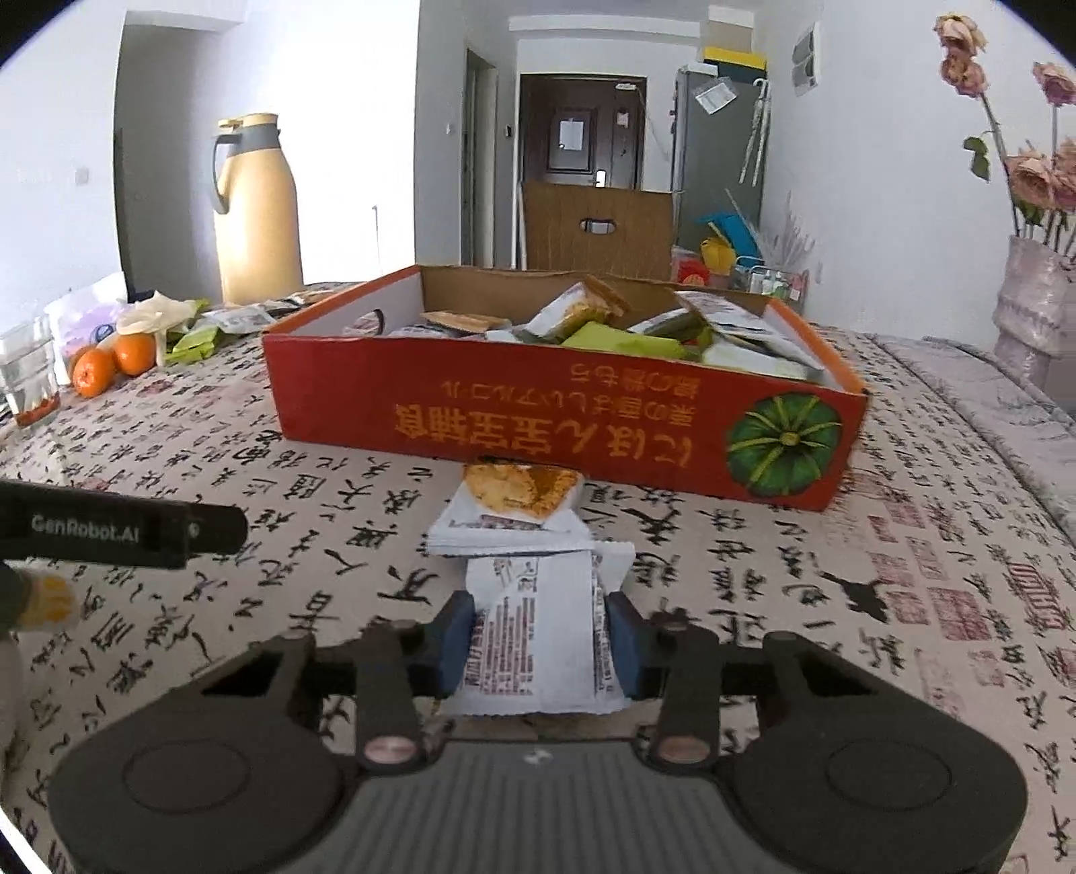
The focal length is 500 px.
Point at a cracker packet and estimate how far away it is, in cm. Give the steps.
Position in the image: (588, 302)
Edges: (526, 330), (615, 292)
Size in pixels = sqrt((615 - 526)^2 + (330 - 292)^2) = 97 px
Actual size: about 7.1 cm
Distance from the camera = focal length * actual size / size in pixels = 500 * 7.1 / 97 = 36.6 cm
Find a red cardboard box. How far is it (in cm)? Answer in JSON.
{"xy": [678, 426], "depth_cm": 22.7}
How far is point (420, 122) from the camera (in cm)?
225.1
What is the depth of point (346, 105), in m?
2.11
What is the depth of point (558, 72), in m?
3.43
